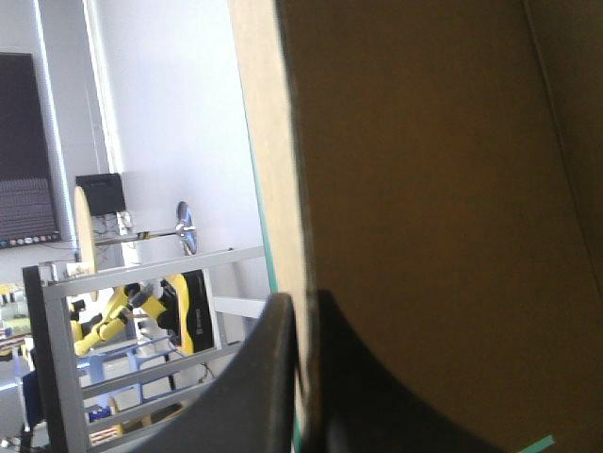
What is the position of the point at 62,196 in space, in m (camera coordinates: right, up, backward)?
(-1.972, 0.054, -3.944)

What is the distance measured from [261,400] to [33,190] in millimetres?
4358

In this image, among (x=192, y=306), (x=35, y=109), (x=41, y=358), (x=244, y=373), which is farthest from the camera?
(x=35, y=109)

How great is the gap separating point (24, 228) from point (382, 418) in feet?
14.32

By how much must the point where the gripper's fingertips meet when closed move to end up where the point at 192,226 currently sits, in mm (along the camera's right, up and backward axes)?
(-666, -113, -2828)

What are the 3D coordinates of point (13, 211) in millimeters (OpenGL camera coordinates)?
(-2280, -69, -3782)

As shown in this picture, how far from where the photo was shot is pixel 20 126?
3.82 meters

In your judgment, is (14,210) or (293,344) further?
(14,210)

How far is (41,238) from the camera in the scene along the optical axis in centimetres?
387.5

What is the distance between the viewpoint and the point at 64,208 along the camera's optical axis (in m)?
3.96

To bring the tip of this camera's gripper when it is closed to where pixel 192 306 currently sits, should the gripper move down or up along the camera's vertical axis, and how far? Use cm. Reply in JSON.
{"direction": "down", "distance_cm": 57.8}

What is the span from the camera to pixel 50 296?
1.35 m

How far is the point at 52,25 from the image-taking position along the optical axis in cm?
392.5

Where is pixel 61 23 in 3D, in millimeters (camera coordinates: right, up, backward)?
(-1987, 1517, -3966)

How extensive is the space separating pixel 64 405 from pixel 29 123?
317.1 cm

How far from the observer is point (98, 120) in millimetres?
4104

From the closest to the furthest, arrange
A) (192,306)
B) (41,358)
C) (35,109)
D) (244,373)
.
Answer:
(244,373)
(41,358)
(192,306)
(35,109)

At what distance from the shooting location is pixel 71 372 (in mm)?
1364

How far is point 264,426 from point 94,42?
15.181 feet

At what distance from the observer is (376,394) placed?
72 mm

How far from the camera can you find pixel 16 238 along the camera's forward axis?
149.13 inches

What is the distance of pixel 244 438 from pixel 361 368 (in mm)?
27

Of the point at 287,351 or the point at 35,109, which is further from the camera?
the point at 35,109

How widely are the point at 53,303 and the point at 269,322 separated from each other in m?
1.46

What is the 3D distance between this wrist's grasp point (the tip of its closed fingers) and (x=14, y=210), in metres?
4.31

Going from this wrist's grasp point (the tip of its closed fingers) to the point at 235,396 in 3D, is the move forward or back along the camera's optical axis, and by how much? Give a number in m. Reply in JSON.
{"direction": "back", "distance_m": 0.048}

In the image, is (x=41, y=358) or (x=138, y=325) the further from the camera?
(x=138, y=325)
